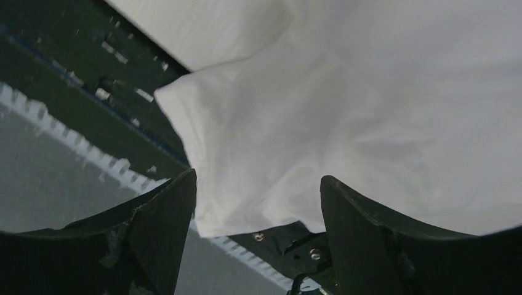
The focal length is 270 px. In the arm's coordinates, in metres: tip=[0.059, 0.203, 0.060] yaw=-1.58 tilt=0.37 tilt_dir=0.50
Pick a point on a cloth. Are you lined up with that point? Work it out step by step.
Cloth: pixel (374, 101)
Going straight down, the gripper lands at: (271, 135)
Offset right in the image: about 0.065 m
Offset up in the image: about 0.031 m
Image right, in the arm's axes = (cos(yaw), sin(yaw)) = (cos(-1.58), sin(-1.58)) = (-0.009, -1.000)
Image up, in the arm's axes = (-sin(yaw), cos(yaw)) = (1.000, -0.009)
Move = offset right * image right + offset up * image up = 0.065 * (-0.009, -1.000) + 0.031 * (1.000, -0.009) = (0.030, -0.065) m
New position = tip + move = (0.059, 0.203) + (0.030, -0.065) = (0.089, 0.138) m
Distance to move = sqrt(0.030^2 + (-0.065)^2) = 0.072 m
Lined up (within 0.02 m)? 0.072 >= 0.02, so no
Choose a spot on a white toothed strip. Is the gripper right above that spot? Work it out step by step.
White toothed strip: pixel (29, 109)
Going straight down, the gripper lands at: (271, 135)
Offset right in the image: about -0.197 m
Offset up in the image: about 0.005 m
Image right, in the arm's axes = (cos(yaw), sin(yaw)) = (cos(-1.58), sin(-1.58)) = (-0.009, -1.000)
Image up, in the arm's axes = (-sin(yaw), cos(yaw)) = (1.000, -0.009)
Move = offset right * image right + offset up * image up = -0.197 * (-0.009, -1.000) + 0.005 * (1.000, -0.009) = (0.007, 0.197) m
New position = tip + move = (0.059, 0.203) + (0.007, 0.197) = (0.066, 0.400) m
Distance to move = sqrt(0.007^2 + 0.197^2) = 0.197 m
Lined up (within 0.02 m)? 0.197 >= 0.02, so no
